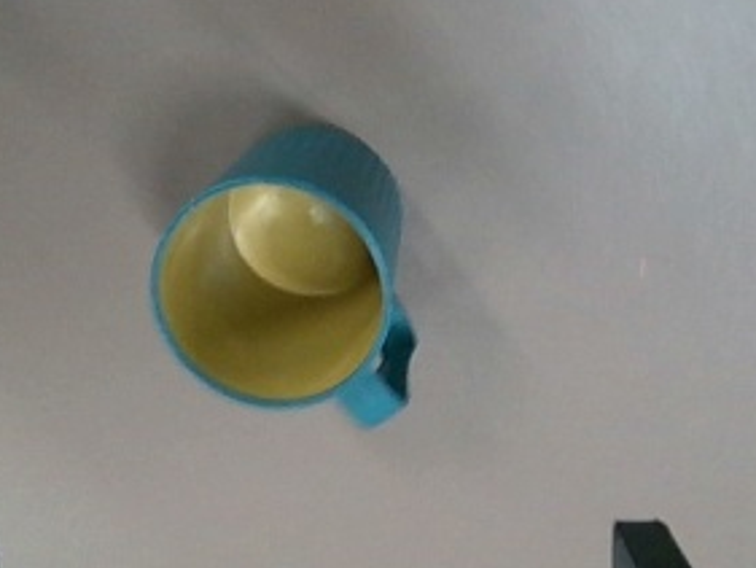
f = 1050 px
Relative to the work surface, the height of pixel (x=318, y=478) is 0.0 cm.
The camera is 41.4 cm above the work surface.
